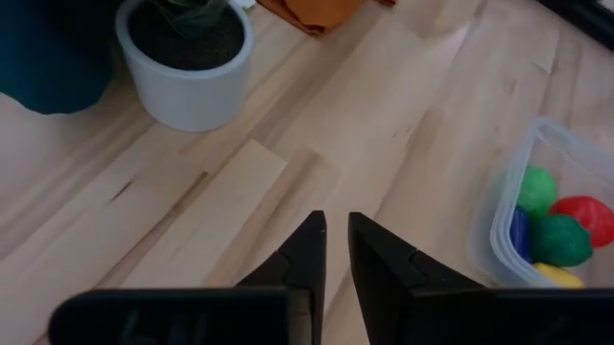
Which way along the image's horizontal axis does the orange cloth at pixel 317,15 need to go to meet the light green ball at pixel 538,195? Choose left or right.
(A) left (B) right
B

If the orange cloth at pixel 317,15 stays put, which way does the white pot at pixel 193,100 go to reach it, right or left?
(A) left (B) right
B

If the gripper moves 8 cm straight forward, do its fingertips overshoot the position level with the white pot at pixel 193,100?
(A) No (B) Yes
A

